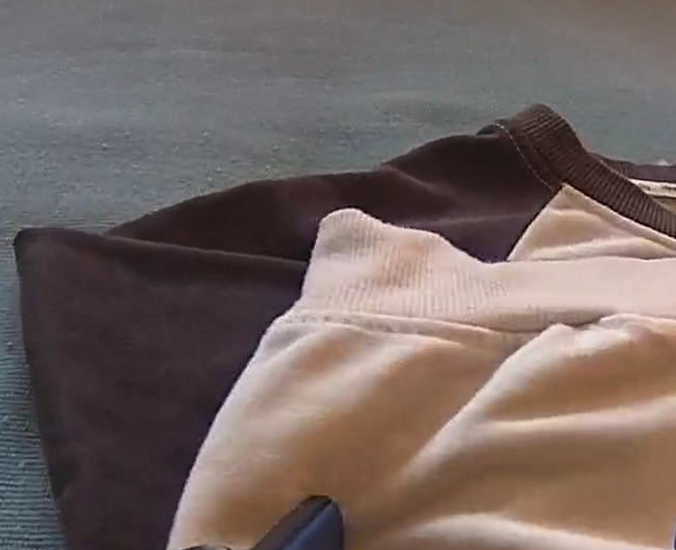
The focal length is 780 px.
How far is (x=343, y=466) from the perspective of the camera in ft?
0.499

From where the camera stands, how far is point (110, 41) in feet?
1.003

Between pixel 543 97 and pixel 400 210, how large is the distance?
0.399 feet

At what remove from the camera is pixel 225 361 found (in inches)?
7.31

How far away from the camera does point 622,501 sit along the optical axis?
0.153 m

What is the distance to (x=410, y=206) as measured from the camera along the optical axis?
0.249m

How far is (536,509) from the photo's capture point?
0.150 m

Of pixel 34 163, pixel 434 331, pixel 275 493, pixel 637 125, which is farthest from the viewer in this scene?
pixel 637 125

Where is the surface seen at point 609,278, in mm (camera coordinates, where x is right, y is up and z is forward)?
(75, 0, 207)

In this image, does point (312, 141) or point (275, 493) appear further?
point (312, 141)

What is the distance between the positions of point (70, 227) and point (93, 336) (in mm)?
55

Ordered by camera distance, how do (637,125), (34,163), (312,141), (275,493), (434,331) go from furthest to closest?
(637,125) → (312,141) → (34,163) → (434,331) → (275,493)

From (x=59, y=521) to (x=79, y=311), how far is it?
1.99 inches

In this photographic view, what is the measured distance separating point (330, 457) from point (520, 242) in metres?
0.117

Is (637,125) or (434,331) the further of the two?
(637,125)

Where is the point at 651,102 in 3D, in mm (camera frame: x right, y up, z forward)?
(146, 85, 345)

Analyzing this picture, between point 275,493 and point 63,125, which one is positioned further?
point 63,125

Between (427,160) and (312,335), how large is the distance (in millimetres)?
114

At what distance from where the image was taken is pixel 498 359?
17.2 centimetres

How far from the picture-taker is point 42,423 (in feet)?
0.532

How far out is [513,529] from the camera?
0.144m

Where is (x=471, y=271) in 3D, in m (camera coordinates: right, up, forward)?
(0.035, 0.001, 0.204)

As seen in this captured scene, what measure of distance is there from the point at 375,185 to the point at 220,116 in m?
0.067
